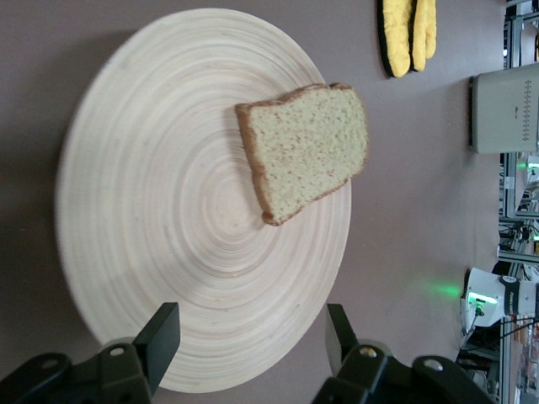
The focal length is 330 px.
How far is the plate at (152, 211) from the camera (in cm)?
25.2
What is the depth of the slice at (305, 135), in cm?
33.0
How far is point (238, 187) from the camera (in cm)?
30.0
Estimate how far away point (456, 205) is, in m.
0.970
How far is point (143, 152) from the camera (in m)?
0.218
